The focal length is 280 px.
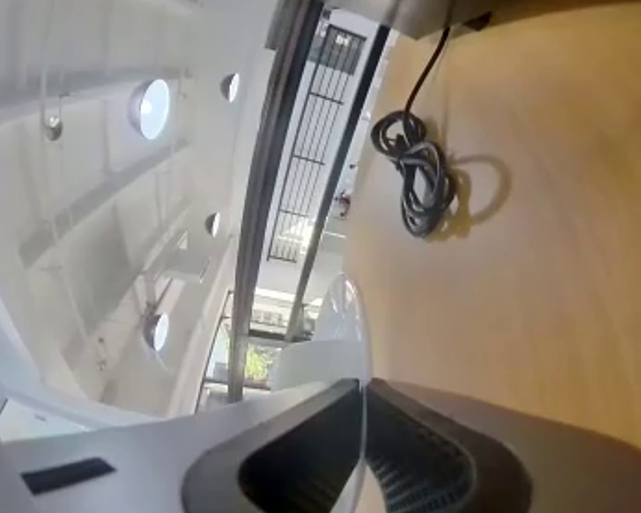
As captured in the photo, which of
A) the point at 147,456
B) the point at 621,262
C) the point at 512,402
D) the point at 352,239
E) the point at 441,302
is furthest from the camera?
the point at 352,239

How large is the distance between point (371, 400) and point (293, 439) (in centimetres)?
3.7

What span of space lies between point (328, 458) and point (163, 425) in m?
0.054

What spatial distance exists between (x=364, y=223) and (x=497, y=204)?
0.279 m

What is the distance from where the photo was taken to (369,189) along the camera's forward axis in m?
0.442

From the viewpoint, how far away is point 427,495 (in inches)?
2.62

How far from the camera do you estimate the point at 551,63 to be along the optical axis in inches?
4.86

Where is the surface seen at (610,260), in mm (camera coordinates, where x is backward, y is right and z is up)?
(-88, 129, -3)

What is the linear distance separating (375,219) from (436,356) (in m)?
0.231

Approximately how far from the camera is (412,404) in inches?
3.27

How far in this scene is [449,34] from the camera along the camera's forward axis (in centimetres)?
25.1

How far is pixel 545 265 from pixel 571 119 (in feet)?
0.286

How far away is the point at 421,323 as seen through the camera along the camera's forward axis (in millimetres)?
234

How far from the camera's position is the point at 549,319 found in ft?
0.379

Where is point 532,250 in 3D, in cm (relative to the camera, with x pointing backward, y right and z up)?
(-13.4, 12.1, 0.3)

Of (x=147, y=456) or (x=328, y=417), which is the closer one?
(x=147, y=456)

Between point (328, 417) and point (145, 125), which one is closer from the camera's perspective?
point (328, 417)

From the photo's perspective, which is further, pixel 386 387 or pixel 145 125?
pixel 145 125

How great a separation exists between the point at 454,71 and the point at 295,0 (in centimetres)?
50.8

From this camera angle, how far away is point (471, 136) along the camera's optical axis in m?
0.206

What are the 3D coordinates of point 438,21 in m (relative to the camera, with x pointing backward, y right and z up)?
(-0.202, 0.104, 0.224)

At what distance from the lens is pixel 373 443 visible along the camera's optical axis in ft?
0.321

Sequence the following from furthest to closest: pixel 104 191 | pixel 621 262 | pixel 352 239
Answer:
pixel 104 191, pixel 352 239, pixel 621 262
